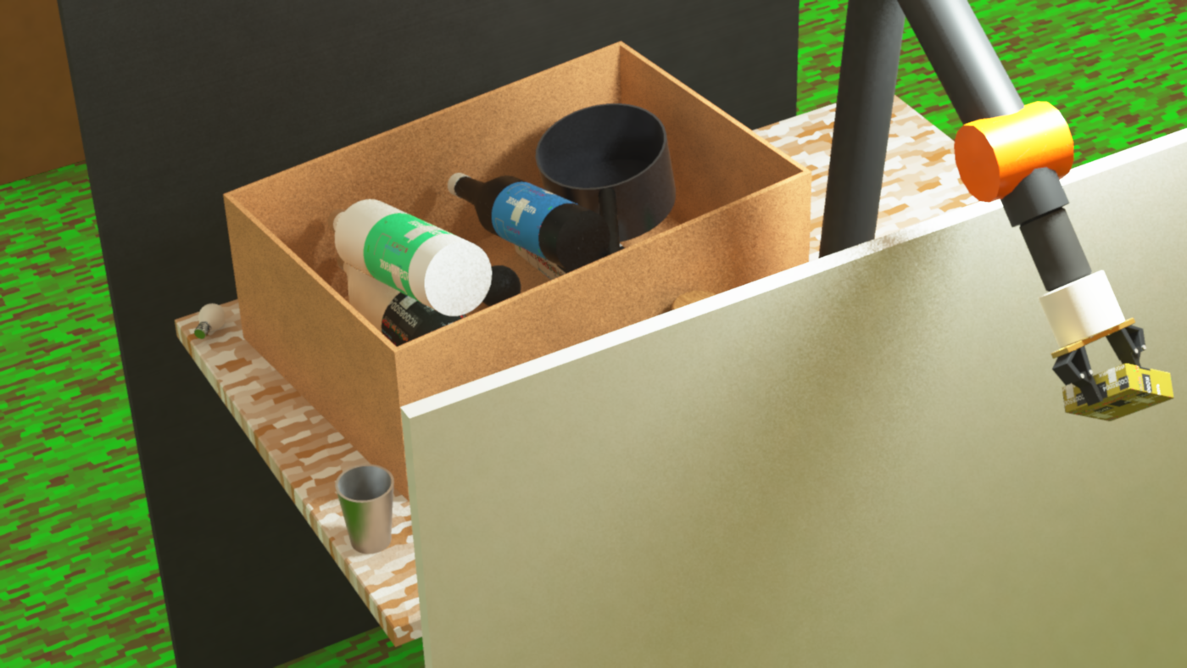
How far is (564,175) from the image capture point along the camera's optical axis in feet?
10.654

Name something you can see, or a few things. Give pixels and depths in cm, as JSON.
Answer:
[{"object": "pot", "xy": [610, 167], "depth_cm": 325.9}, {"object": "ball", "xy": [502, 285], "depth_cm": 314.4}]

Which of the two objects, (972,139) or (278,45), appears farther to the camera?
(278,45)

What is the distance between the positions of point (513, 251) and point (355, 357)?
47.9cm

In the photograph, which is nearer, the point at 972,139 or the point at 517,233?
the point at 972,139

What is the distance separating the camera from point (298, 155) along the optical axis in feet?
11.344

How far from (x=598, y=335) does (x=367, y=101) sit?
2.296 ft

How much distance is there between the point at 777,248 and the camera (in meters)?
3.057

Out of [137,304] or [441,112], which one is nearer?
[441,112]

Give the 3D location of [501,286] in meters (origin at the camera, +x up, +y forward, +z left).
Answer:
(0.061, 3.143, 0.117)

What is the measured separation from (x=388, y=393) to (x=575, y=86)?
639 mm

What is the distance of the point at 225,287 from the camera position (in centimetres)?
351.7

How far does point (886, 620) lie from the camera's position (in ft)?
9.640

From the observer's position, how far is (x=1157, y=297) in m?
2.868

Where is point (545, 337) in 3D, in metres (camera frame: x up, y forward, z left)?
(-0.004, 2.888, 0.056)

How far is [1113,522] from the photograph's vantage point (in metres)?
3.063

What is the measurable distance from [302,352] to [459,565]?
556 mm

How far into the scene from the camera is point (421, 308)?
2978 millimetres
